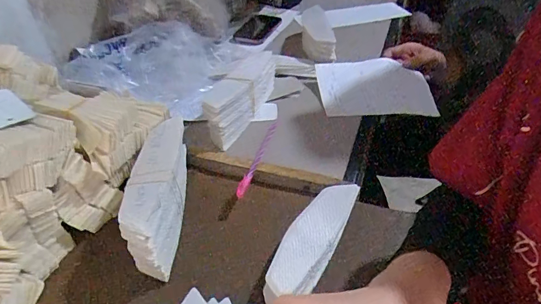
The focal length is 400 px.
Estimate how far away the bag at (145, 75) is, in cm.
76.2
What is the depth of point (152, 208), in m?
0.474
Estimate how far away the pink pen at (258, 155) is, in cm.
59.4
